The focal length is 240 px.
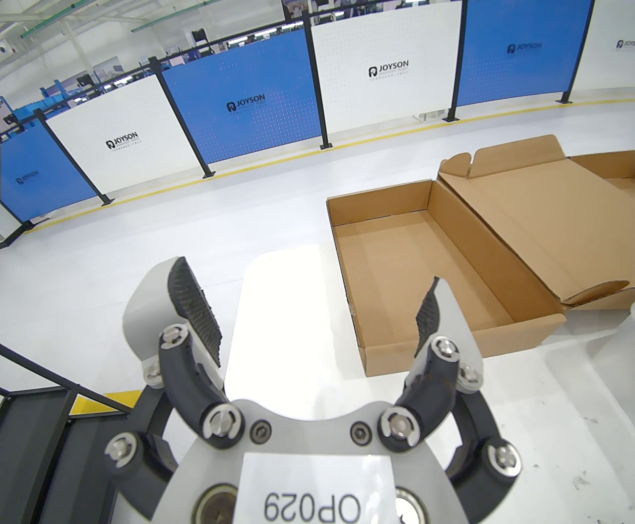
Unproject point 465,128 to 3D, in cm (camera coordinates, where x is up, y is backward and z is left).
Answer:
(143.2, -233.8, -161.6)

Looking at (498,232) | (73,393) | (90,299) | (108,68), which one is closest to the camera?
(498,232)

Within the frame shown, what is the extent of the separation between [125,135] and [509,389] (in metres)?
3.365

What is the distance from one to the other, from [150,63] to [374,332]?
9.770ft

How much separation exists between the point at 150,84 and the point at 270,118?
3.767 ft

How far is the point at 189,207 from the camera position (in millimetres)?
2247

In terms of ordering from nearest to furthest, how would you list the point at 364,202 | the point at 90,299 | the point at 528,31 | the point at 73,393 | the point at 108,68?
the point at 364,202 < the point at 73,393 < the point at 90,299 < the point at 528,31 < the point at 108,68

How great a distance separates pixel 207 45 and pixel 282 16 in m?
0.870

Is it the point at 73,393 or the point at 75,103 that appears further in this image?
the point at 75,103

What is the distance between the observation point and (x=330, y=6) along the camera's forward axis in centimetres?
191.9

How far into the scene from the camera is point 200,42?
2.269 m

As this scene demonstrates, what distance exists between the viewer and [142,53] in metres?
2.354

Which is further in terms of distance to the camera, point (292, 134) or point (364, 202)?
point (292, 134)

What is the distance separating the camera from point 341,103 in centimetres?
241.1

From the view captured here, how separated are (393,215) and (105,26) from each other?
3706 mm

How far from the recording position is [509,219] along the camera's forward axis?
349 millimetres

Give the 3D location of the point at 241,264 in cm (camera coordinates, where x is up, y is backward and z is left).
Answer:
(2.3, -153.9, 43.0)

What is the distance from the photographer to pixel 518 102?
8.161 ft

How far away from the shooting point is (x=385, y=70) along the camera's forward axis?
2223mm

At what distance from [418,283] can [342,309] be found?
124 mm

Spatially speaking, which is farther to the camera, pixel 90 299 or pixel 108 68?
pixel 108 68

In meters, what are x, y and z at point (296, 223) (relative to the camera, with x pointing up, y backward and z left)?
(0.321, -1.732, 0.079)

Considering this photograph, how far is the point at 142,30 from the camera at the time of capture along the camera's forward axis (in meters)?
2.220
